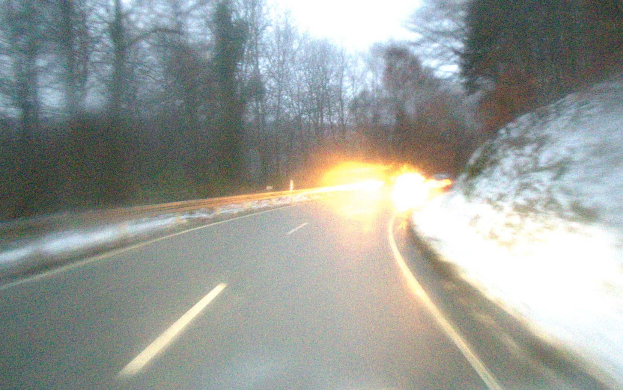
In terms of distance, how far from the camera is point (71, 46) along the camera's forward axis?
2496 centimetres

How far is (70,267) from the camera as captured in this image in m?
10.2

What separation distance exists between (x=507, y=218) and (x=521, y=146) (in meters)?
4.07

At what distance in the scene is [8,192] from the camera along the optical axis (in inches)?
673

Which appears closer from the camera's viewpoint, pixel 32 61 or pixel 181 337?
pixel 181 337

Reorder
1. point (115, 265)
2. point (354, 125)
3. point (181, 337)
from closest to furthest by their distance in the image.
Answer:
point (181, 337)
point (115, 265)
point (354, 125)

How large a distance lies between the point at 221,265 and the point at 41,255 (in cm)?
325

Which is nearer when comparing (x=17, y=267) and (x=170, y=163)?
(x=17, y=267)

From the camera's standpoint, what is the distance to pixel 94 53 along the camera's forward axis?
75.0ft

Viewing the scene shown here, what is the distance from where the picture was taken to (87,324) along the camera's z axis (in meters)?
6.35

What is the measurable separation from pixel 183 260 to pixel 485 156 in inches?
601

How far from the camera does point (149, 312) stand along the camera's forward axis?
694 centimetres

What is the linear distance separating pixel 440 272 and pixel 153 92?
22353 millimetres

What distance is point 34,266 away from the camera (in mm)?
10172

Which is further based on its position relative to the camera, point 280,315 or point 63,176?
point 63,176

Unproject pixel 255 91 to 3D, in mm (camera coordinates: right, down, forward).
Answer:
(-4561, -8030, 49276)

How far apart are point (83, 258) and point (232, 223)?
29.8 feet

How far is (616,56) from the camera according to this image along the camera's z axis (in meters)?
11.1

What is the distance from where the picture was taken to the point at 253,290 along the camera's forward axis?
27.6 feet

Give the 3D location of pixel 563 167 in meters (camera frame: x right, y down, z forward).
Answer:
(4.84, -0.51, 11.48)

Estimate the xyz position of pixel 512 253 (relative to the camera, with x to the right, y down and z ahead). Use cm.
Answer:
(376, 104, 1122)

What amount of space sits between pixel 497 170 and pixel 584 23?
783cm

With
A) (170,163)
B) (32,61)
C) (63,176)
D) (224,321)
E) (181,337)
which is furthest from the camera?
(170,163)
